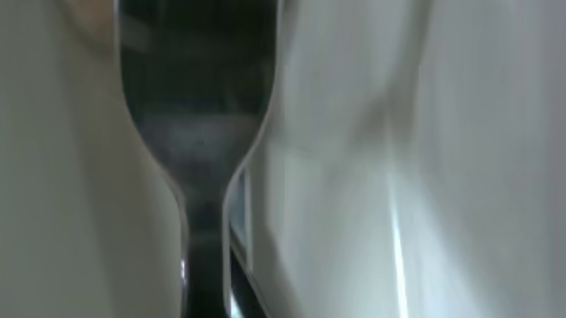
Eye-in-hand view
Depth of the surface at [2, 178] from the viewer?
Somewhere near 127 mm.
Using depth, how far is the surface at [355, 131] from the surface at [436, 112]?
18 mm or so.
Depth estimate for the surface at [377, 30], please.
The depth is 126 mm.
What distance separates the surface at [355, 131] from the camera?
Roughly 132 mm.
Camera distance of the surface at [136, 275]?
Close to 135 mm.
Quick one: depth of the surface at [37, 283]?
The camera is 134 mm from the surface at [37, 283].
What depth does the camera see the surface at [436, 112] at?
Approximately 131 mm.
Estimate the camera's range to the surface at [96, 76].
122 mm from the camera.
